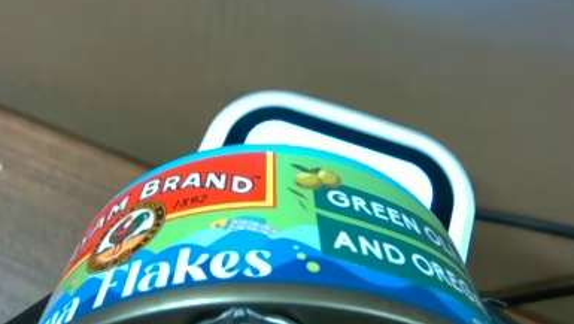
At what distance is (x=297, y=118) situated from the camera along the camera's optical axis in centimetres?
16.7

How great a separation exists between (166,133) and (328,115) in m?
0.113

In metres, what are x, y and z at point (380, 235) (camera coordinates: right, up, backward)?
(0.013, -0.010, -0.071)

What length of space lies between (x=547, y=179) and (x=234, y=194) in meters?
0.164

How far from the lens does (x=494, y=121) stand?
0.184m

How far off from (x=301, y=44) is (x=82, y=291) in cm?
14.5

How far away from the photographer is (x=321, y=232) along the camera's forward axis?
0.067 m

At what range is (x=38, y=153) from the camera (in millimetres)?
255

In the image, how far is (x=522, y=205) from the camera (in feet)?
0.678

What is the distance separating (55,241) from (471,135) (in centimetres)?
18.8

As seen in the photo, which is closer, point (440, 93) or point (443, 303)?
point (443, 303)

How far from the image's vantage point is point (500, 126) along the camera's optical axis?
0.184 metres

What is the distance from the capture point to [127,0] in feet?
0.672

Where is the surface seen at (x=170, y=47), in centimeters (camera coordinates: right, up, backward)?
(-5.3, 5.2, -21.4)

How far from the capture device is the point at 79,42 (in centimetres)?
23.1

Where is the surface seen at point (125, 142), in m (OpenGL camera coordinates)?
(-0.090, 0.011, -0.266)

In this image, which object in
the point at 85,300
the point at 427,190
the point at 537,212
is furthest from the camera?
the point at 537,212

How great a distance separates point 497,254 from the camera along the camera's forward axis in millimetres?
229

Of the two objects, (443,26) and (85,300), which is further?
(443,26)

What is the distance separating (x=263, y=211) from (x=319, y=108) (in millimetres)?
108

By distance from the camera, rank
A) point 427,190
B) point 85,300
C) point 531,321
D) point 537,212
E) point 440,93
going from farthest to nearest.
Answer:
point 531,321 > point 537,212 > point 440,93 > point 427,190 > point 85,300

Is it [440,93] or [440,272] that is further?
[440,93]
